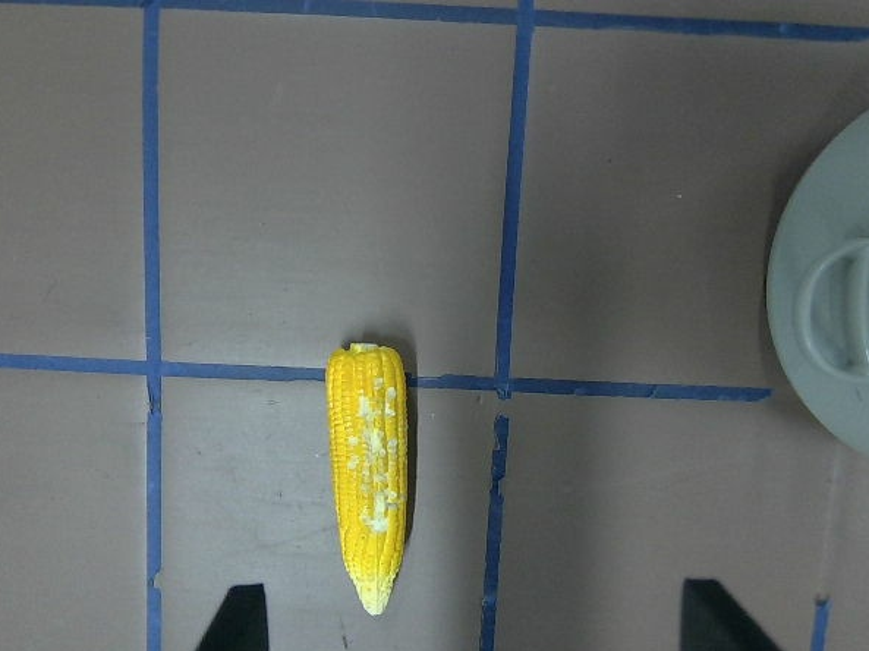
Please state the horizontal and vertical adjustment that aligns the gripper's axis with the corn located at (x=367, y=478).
45 millimetres left, then 50 millimetres down

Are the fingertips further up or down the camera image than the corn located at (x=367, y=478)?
down

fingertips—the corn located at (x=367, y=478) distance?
269 millimetres

